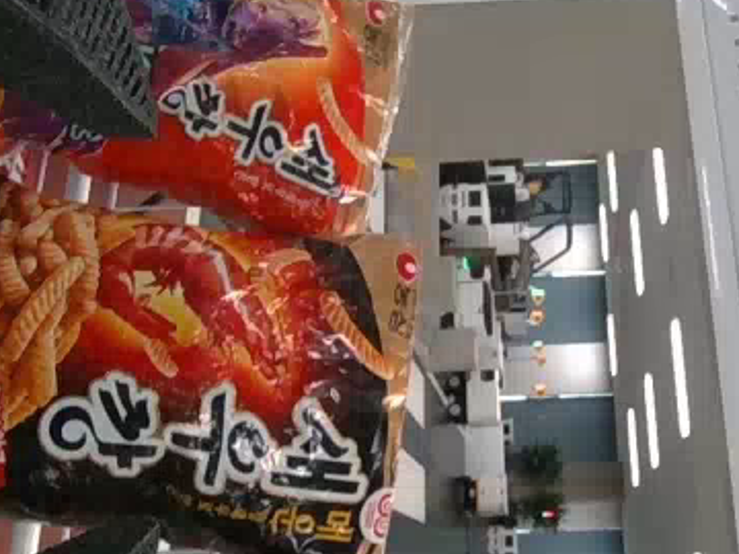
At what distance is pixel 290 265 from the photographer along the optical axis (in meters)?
0.382

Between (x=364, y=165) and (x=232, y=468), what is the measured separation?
6.73 inches

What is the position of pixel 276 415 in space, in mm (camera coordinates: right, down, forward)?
(-41, 62, 363)

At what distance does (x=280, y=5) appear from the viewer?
431 millimetres

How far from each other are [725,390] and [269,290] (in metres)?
0.216

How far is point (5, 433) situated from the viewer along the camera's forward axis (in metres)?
0.346

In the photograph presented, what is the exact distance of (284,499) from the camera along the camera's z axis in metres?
0.360

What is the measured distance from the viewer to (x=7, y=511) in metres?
0.351

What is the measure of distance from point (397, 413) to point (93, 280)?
146mm

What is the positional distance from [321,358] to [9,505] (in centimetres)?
14.1

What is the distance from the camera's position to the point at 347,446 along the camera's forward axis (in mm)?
369

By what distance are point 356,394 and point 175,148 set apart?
0.152 m

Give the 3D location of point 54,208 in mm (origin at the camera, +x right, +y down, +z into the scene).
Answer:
(-140, -30, 386)

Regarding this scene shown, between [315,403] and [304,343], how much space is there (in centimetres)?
2.7

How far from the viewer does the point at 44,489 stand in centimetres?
34.4

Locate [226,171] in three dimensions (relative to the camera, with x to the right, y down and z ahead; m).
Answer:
(-0.069, -0.051, 0.413)

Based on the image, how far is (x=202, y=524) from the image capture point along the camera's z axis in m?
0.355

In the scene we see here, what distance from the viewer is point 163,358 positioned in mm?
358
